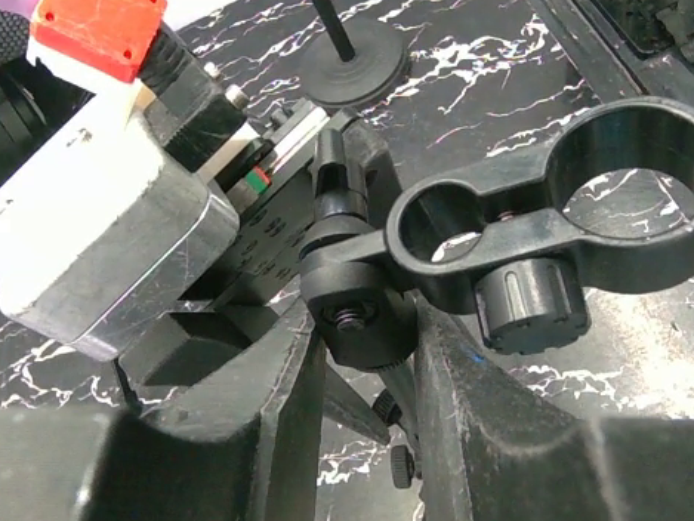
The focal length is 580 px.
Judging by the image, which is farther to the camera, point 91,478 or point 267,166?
point 267,166

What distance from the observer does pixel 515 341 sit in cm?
9.5

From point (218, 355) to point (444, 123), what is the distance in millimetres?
390

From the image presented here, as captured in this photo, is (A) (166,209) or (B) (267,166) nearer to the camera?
(A) (166,209)

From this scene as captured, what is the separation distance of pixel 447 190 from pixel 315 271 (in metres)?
0.03

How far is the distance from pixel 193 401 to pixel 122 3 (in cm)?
7.7

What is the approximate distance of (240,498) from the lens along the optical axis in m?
0.06

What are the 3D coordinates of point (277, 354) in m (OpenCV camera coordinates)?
(-0.012, 0.016, 0.103)

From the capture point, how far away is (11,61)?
0.19 metres

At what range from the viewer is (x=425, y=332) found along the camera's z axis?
0.386ft

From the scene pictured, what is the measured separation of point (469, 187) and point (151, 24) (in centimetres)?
6.9

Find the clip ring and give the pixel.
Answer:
(554,240)

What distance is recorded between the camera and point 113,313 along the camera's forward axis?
0.12m

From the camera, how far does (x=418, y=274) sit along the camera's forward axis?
9.8 centimetres

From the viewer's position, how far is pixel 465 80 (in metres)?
0.53

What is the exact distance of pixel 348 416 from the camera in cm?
22.4

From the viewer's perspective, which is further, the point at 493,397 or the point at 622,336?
the point at 622,336

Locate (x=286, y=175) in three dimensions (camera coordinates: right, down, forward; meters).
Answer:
(-0.017, -0.024, 0.166)
